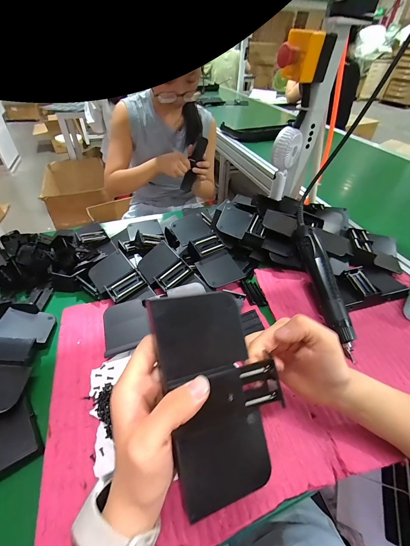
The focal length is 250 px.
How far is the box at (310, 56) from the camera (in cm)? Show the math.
Opposite edges: (277, 56), (331, 56)
Real span parallel to the image plane: about 10.8 cm
Span in pixels = 331 - 277 = 54 px
Distance from the camera = focal length * real span / span in pixels = 250 * 10.8 / 54 = 50.0 cm
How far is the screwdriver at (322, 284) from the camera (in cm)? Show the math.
Opposite edges: (301, 223), (352, 361)
Real span parallel to the image plane: about 23.8 cm
Span in pixels = sqrt((352 - 301)^2 + (361 - 223)^2) = 147 px
Distance from the camera = focal length * real span / span in pixels = 250 * 23.8 / 147 = 40.5 cm
